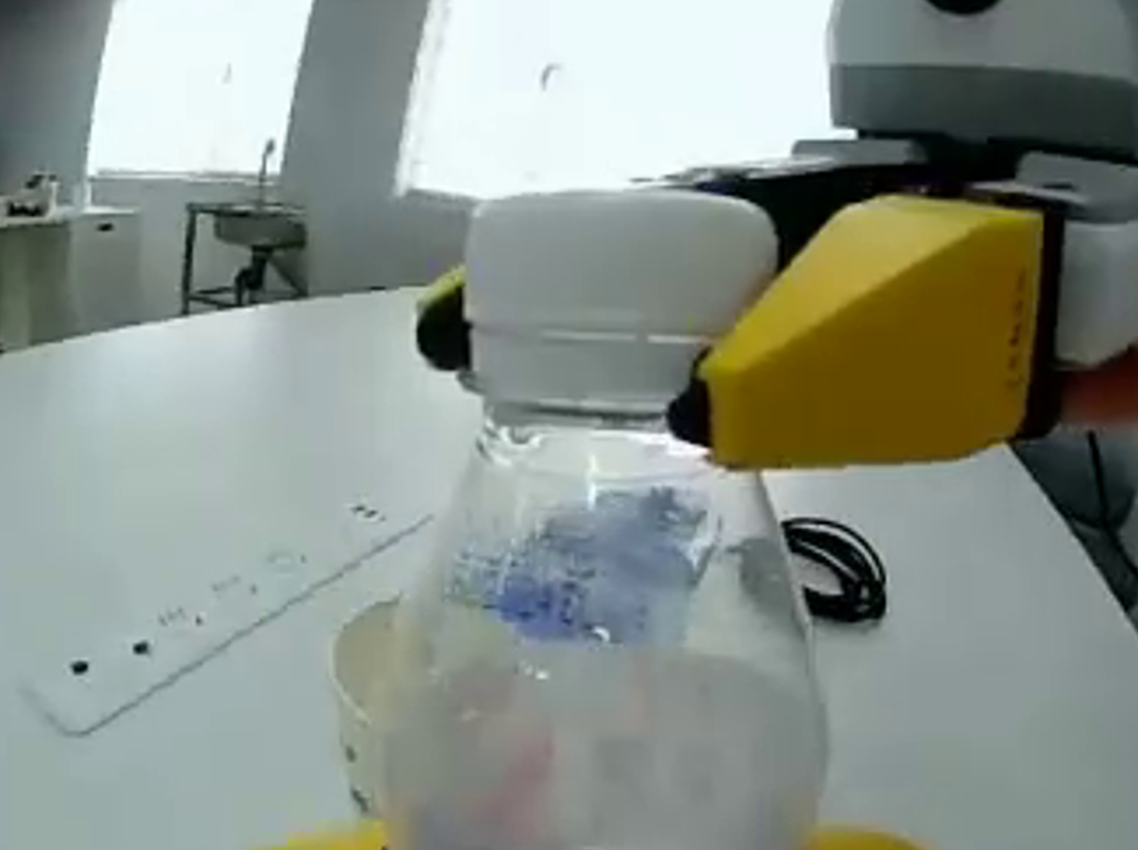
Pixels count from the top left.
(1) In the real world, how wide is the white cap at (604, 292)? Answer in a sentence.
Solution: The breadth of the white cap at (604, 292) is about 2.8 centimetres.
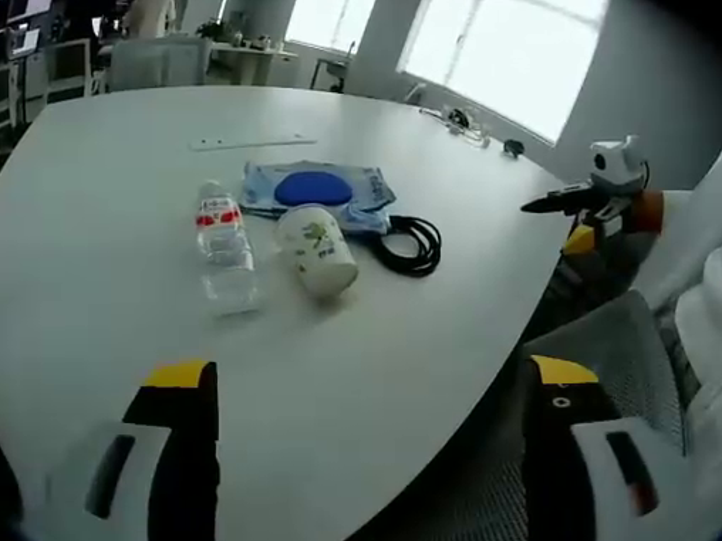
(2) In the real world, how wide is the paper cup at (309, 235)? Answer in a sentence.
Solution: The breadth of the paper cup at (309, 235) is about 5.5 centimetres.
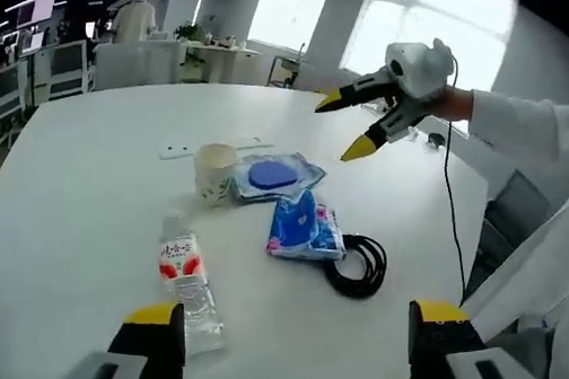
(3) In the real world, how wide is the blue tissue pack at (305, 231)? Answer in a sentence.
Solution: The breadth of the blue tissue pack at (305, 231) is about 10.7 centimetres.
